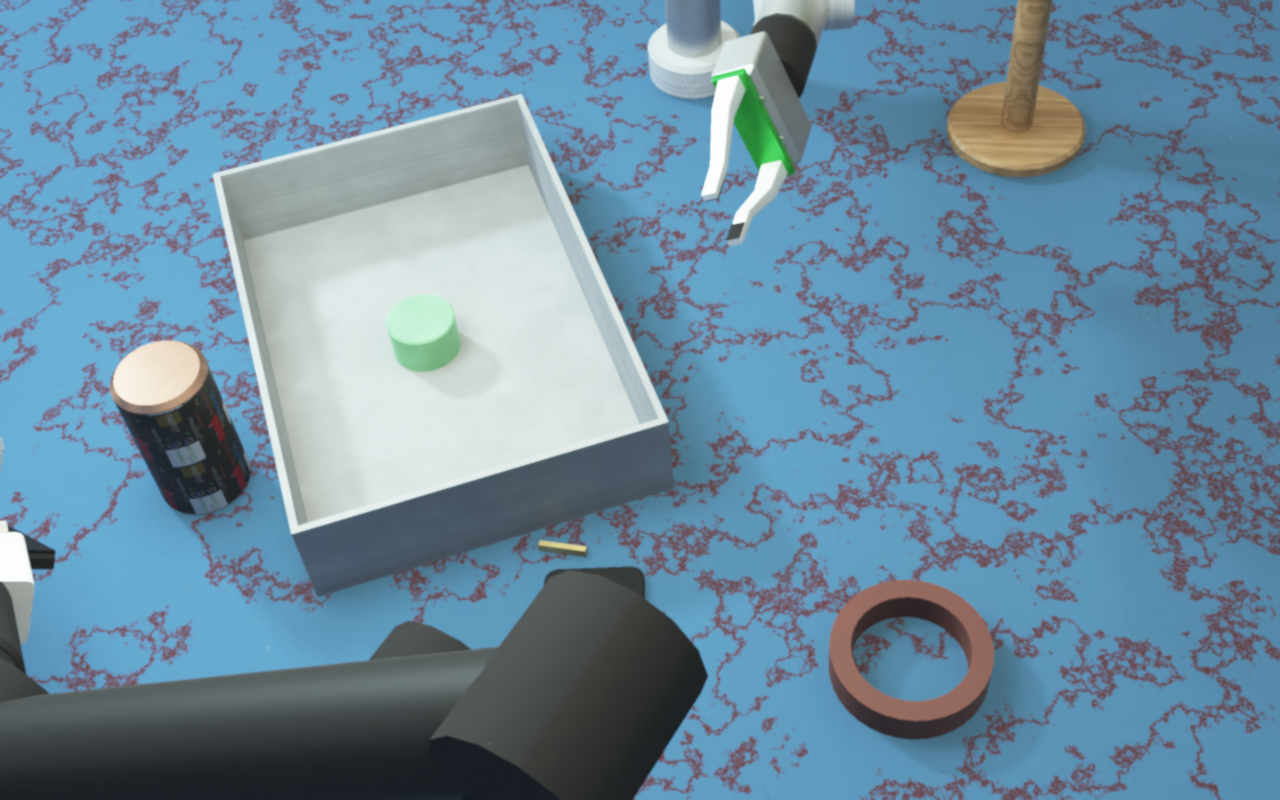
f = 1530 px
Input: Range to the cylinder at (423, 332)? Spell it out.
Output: Four feet.
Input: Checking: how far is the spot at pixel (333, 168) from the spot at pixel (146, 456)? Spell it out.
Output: One foot.
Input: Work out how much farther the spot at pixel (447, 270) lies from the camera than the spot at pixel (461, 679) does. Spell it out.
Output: Two feet.
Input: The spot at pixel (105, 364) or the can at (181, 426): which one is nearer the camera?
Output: The can at (181, 426).
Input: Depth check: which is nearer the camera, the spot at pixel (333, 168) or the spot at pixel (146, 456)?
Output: The spot at pixel (146, 456).
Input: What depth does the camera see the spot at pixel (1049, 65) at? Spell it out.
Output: Four feet.
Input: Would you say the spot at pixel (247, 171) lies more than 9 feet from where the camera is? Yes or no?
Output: No.
